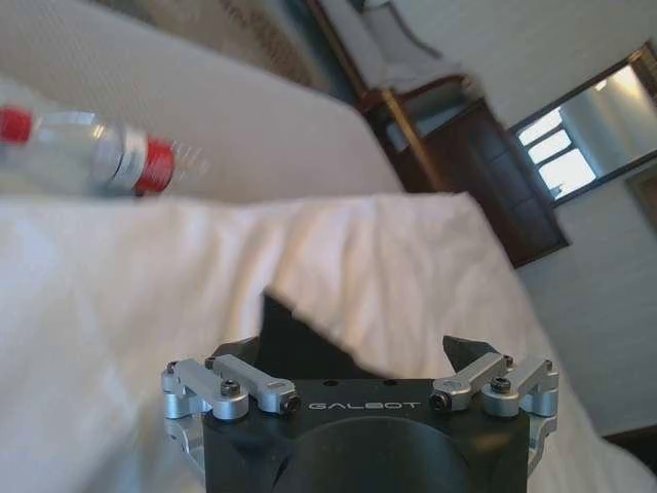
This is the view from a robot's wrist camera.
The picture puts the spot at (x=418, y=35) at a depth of 11 feet.
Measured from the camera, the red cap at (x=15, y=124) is 1 foot away.
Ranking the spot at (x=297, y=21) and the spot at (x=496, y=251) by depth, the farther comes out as the spot at (x=297, y=21).
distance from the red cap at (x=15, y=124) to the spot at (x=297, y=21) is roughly 11 feet
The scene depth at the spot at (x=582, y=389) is 11 feet.
